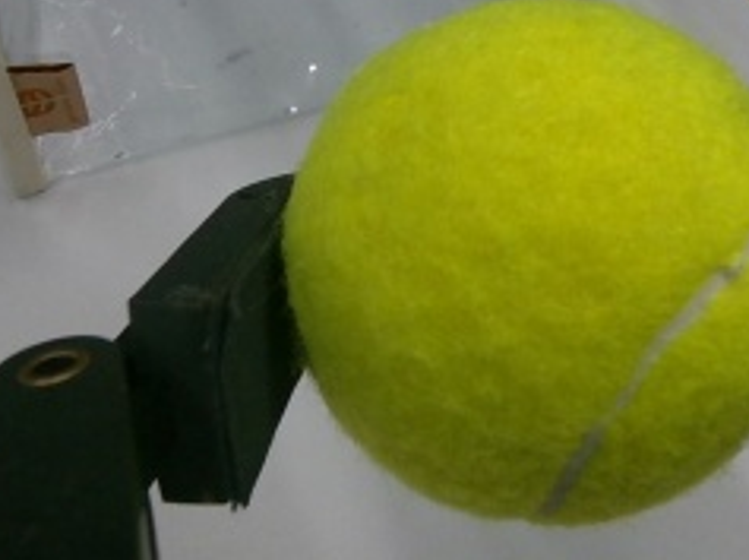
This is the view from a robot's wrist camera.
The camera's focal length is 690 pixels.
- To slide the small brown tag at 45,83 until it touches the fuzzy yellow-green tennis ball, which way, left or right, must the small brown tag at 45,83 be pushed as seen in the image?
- right
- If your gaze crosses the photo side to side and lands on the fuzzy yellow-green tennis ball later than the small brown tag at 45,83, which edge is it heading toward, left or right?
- right
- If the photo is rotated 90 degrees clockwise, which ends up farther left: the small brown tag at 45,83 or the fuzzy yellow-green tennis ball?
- the fuzzy yellow-green tennis ball
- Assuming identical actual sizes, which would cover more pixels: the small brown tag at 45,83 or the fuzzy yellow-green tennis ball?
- the fuzzy yellow-green tennis ball
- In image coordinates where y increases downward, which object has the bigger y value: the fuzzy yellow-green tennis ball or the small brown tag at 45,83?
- the fuzzy yellow-green tennis ball
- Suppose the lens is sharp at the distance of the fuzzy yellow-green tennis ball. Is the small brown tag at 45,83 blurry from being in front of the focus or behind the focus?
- behind the focus
